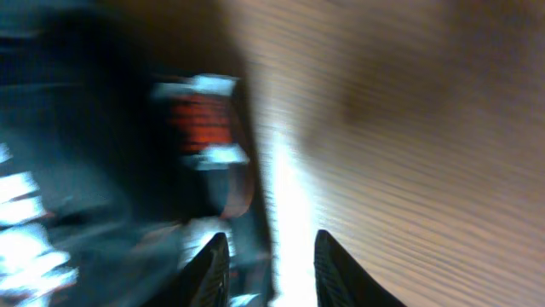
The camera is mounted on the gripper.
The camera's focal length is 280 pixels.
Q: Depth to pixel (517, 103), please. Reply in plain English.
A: Maybe 12.3 cm.
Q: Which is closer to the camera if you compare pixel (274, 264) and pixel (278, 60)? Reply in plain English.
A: Pixel (278, 60) sits closer.
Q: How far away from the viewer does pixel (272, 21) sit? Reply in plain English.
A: The camera is 13.5 cm from pixel (272, 21).
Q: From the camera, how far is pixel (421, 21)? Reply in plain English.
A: Somewhere near 12.3 cm.
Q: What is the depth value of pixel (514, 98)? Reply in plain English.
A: The camera is 12.3 cm from pixel (514, 98).
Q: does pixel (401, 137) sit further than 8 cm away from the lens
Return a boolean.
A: True
